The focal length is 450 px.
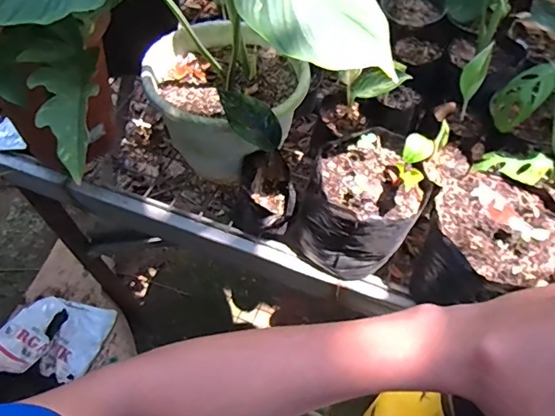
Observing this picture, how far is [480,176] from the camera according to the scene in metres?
0.58

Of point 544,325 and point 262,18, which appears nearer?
point 544,325

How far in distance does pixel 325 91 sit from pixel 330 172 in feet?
0.81

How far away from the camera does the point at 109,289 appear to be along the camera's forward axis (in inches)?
49.40

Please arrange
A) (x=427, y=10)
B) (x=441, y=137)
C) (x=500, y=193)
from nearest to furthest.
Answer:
(x=500, y=193) < (x=441, y=137) < (x=427, y=10)

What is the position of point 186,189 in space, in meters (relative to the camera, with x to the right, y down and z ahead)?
(-0.330, -0.066, 1.649)

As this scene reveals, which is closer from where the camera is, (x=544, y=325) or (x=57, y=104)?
(x=544, y=325)

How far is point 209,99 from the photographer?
2.178 ft

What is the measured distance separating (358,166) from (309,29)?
0.22 meters

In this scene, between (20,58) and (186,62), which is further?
(186,62)

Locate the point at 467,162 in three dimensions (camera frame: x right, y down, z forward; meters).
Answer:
(0.284, -0.068, 0.677)

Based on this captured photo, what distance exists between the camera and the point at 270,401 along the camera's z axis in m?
0.28

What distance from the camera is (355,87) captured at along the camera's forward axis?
672 mm

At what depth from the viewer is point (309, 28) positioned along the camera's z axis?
0.44 m

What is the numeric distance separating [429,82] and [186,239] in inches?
36.55

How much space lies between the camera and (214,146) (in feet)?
2.01

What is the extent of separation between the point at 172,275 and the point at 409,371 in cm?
129.8

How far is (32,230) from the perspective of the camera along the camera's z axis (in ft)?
5.03

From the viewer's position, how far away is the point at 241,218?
67.3cm

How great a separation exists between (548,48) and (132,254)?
1.26 metres

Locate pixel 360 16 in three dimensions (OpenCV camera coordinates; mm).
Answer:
(90, -208, 492)

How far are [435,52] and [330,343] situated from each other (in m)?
0.69

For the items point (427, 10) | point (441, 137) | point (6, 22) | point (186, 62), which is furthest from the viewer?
point (427, 10)
